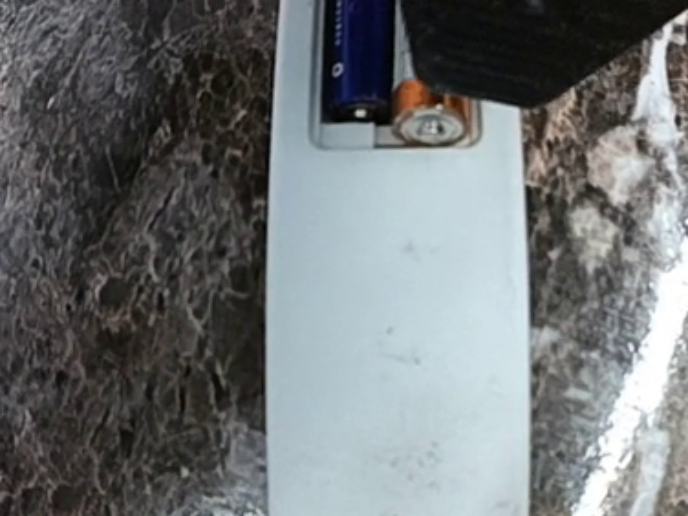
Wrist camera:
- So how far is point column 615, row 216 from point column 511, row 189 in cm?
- 3.0 cm
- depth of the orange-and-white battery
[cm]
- 7.9 cm
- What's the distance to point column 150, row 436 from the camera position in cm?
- 10.4 cm
